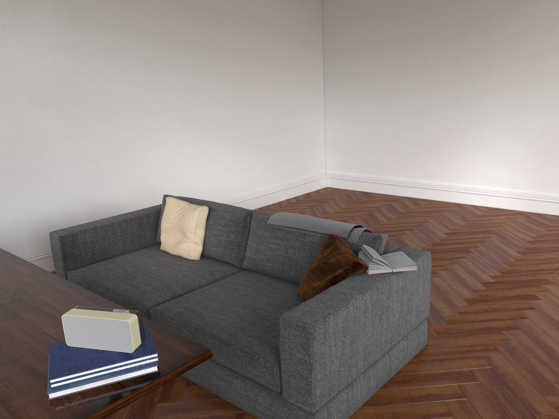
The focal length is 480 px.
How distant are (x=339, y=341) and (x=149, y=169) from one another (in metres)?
3.81

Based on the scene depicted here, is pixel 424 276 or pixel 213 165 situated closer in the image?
pixel 424 276

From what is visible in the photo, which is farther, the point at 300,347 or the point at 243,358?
the point at 243,358

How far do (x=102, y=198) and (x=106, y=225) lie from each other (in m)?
1.24

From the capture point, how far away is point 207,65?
232 inches

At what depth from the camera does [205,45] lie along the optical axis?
5836mm

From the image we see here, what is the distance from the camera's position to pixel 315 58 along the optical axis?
742 cm

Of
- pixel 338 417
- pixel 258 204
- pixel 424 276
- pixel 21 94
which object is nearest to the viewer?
pixel 338 417

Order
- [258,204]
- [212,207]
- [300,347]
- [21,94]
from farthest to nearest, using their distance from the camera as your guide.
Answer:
[258,204], [21,94], [212,207], [300,347]

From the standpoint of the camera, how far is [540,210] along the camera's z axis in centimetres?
599

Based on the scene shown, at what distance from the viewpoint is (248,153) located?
6.65 m

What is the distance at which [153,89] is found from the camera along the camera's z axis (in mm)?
5392

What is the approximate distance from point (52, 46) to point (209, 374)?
352 cm

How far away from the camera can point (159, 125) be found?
18.1 ft

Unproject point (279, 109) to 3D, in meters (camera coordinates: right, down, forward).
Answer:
(0.00, -1.60, 6.99)

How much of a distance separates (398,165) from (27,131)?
4.89 m

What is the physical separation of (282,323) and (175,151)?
3.92 metres

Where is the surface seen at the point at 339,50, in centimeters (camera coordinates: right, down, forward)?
(92, -258, 735)

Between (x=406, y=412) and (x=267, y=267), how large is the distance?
134 cm

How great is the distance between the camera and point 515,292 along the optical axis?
3.85 metres

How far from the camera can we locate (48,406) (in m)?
1.50

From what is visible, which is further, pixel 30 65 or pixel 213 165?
pixel 213 165

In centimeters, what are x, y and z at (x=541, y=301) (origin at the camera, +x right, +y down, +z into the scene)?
(199, 62, 368)
